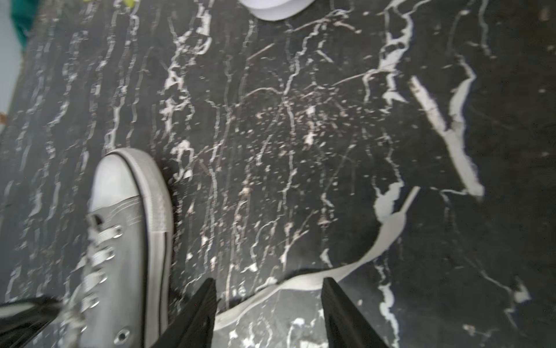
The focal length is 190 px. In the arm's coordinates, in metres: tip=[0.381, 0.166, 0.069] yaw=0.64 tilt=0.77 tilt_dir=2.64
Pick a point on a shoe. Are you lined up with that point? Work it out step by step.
Shoe: pixel (120, 317)
Where the gripper would land if lowered vertically: (304, 266)
Offset right in the image ≈ -0.136 m
Offset up in the image ≈ -0.038 m
Image right, in the arm's axes = (cos(yaw), sin(yaw)) = (cos(0.64), sin(0.64)) = (0.802, 0.597)
Image up, in the arm's axes = (-sin(yaw), cos(yaw)) = (-0.597, 0.802)
Move = offset right × image right + offset up × image up = -0.136 × (0.802, 0.597) + (-0.038) × (-0.597, 0.802) = (-0.086, -0.112) m
New position = tip + move = (0.381, 0.166) + (-0.086, -0.112) = (0.295, 0.054) m
Distance to move = √((-0.086)² + (-0.112)²) = 0.141 m
Lined up (within 0.02 m)? 0.141 ≥ 0.02, so no
